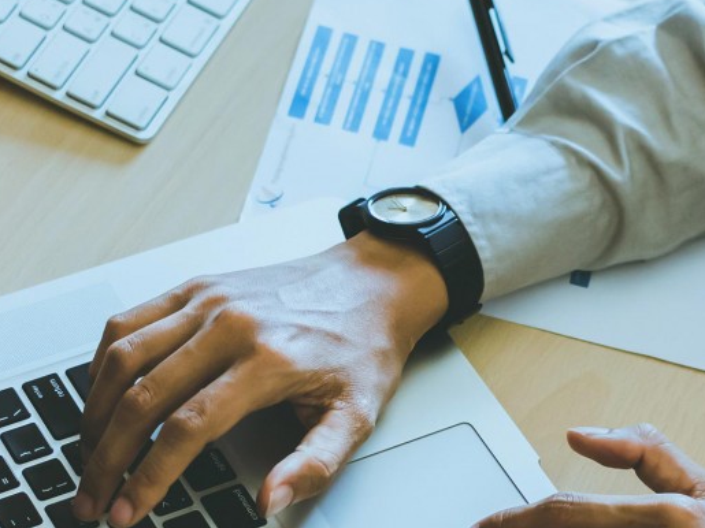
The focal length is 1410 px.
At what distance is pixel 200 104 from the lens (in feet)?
2.81

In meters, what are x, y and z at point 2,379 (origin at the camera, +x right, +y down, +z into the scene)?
(-0.18, 0.06, 0.71)

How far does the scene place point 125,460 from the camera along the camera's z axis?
2.18ft

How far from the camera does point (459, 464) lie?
71cm

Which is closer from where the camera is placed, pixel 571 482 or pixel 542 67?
pixel 571 482

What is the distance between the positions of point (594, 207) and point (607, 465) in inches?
6.4

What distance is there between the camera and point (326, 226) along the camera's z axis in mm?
807

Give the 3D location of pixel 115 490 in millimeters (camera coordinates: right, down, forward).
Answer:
(-113, 108, 668)

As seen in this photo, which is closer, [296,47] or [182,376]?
[182,376]

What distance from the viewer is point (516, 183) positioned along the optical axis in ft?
2.61

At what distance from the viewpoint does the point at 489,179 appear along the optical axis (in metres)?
0.80

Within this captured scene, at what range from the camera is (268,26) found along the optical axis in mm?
896

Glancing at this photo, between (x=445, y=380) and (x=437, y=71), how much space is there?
0.24 metres

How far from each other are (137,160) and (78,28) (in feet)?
0.31

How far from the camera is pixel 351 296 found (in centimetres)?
75

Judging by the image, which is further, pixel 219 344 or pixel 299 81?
pixel 299 81

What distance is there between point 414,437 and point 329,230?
145mm

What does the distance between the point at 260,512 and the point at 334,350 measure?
0.10 metres

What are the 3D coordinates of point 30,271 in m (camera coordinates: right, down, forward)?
(-0.18, 0.00, 0.79)

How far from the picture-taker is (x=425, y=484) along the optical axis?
2.30ft

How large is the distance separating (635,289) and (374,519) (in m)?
0.23
